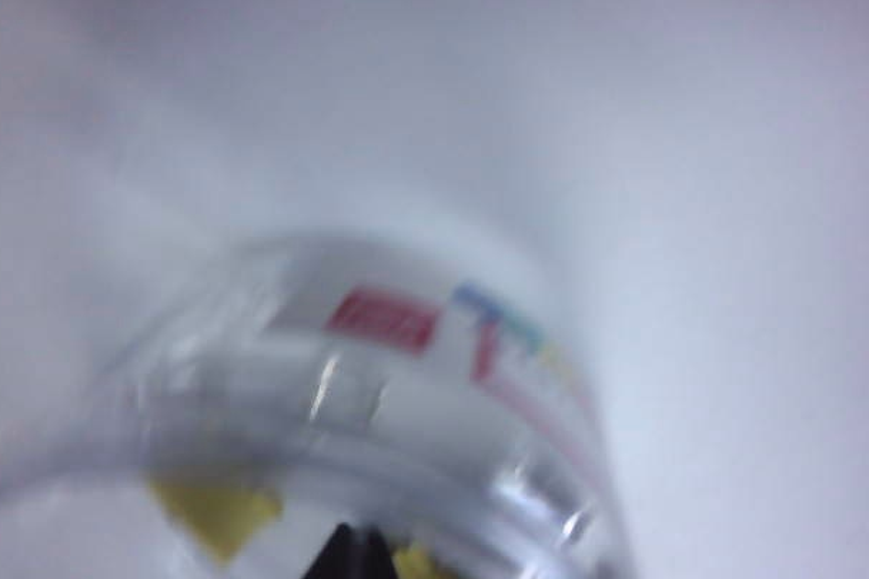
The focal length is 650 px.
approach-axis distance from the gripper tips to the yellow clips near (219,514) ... 0.028 m
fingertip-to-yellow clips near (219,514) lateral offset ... left: 0.033 m
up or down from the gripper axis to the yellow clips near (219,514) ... down
